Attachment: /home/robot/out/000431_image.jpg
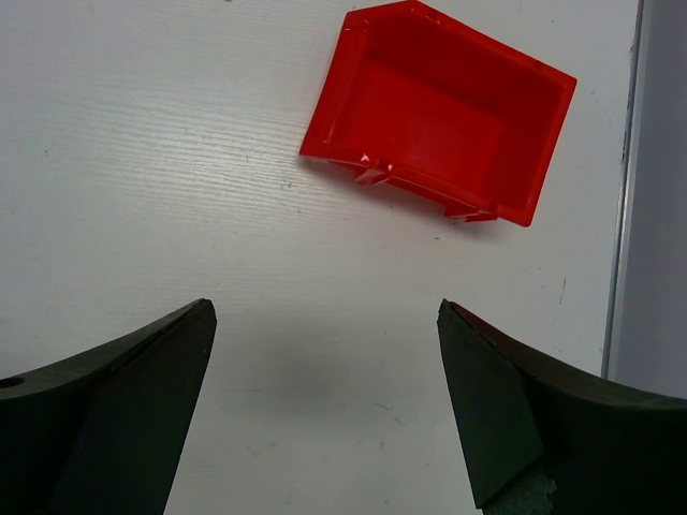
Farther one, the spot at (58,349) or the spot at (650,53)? the spot at (650,53)
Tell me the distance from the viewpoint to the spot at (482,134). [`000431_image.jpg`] roughly 15.2 inches
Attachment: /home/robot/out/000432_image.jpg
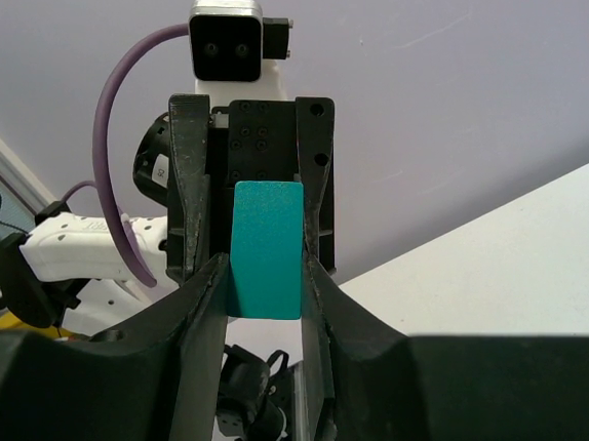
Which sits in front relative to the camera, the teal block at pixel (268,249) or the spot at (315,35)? the teal block at pixel (268,249)
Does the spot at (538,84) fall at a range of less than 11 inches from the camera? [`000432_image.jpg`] no
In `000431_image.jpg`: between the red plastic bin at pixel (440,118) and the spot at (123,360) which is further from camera the red plastic bin at pixel (440,118)
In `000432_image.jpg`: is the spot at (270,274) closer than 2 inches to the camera no
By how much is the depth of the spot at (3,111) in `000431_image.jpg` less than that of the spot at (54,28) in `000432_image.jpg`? 11.1 inches
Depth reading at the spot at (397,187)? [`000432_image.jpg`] roughly 29.2 inches
